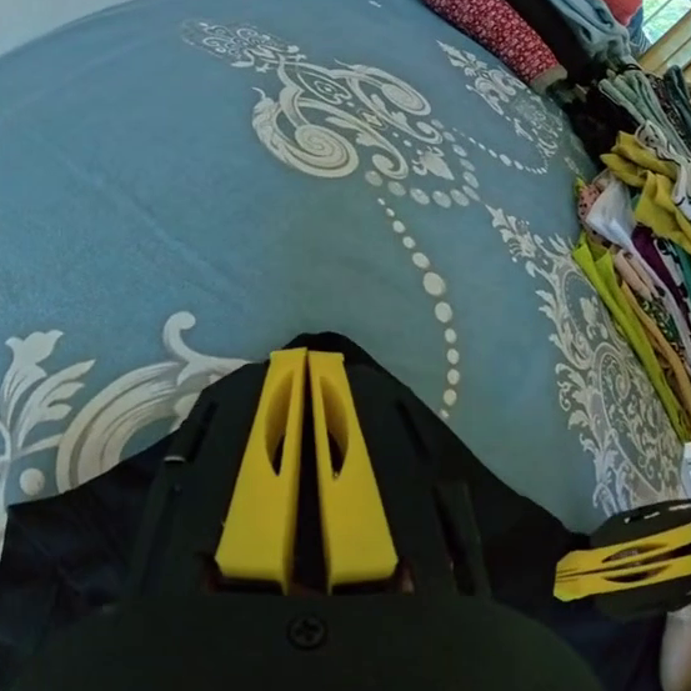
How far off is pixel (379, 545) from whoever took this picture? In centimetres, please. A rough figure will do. Estimated at 6 centimeters.
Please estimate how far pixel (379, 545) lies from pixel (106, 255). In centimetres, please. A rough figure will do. I get 21 centimeters.
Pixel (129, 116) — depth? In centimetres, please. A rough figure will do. Around 21 centimeters.
